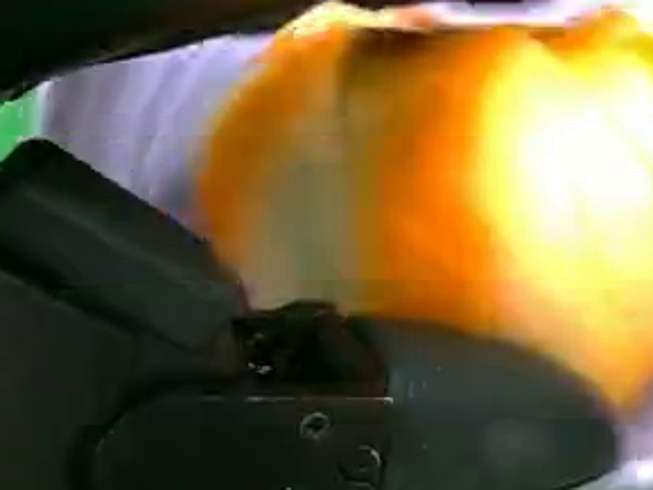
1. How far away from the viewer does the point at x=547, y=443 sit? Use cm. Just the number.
9.9
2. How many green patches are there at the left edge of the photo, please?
Just one.
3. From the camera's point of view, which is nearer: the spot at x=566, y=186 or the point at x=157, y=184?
spot at x=566, y=186
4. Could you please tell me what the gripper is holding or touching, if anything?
It seems to be touching or very close to a blurry orange object with a pale grey band, but the blur makes contact hard to confirm.
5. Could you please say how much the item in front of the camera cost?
I can't tell its price from the photo.
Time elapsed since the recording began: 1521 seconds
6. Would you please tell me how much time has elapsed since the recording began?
1521 seconds have elapsed since the recording began.
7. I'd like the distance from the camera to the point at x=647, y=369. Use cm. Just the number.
12.2
